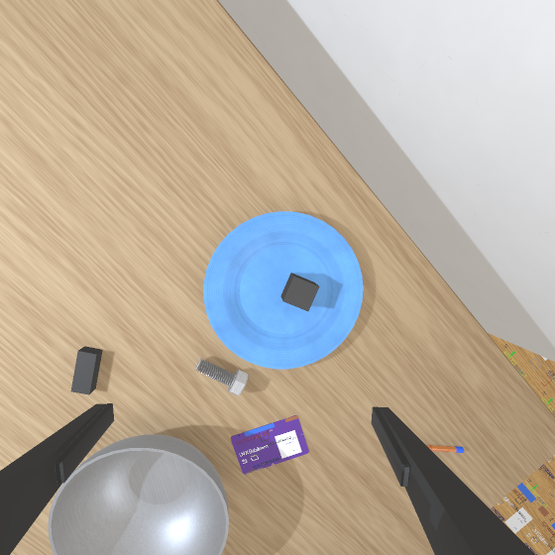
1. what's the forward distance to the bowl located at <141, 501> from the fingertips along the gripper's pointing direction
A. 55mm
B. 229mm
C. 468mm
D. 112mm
B
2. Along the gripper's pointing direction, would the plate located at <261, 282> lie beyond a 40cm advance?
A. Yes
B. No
B
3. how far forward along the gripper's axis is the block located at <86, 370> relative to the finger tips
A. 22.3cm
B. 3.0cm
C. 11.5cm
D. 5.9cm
A
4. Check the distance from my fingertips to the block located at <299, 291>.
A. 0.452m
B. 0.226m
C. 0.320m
B
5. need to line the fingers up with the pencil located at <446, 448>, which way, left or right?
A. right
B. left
A
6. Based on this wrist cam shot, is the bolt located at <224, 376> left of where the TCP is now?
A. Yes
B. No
A
